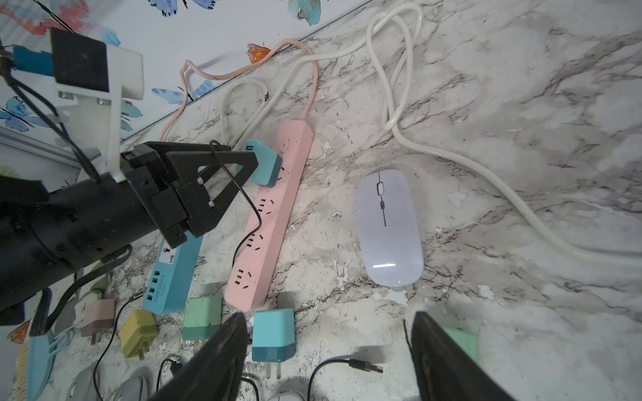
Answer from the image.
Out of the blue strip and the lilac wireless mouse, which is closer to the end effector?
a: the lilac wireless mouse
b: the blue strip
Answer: a
